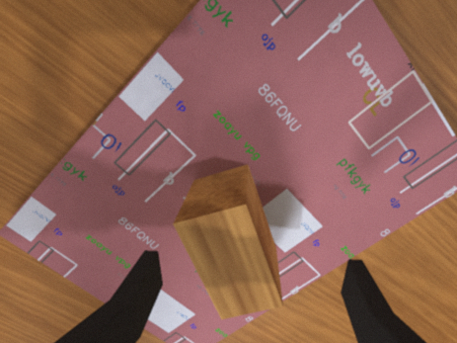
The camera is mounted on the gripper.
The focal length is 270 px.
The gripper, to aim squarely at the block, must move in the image up.
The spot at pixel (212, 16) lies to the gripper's left.
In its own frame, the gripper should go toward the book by 0.7 cm to the right and 6.0 cm up.
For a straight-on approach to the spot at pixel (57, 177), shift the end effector 10.7 cm to the left and 2.5 cm up.
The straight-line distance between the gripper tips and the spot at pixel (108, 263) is 10.7 cm.
